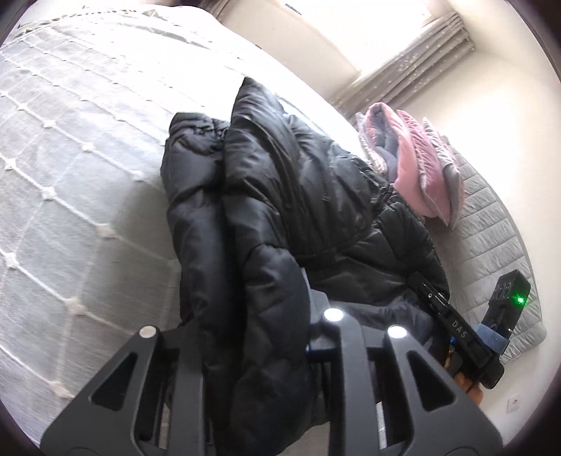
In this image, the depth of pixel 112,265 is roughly 0.11 meters.
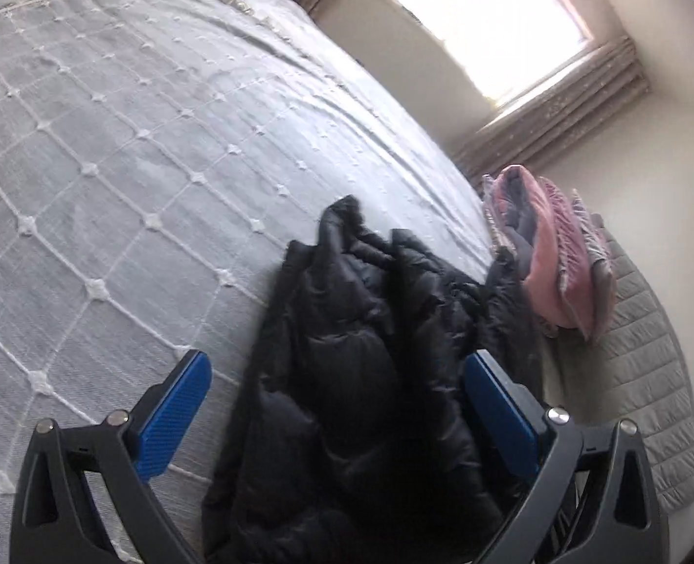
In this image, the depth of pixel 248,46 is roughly 0.41 meters.
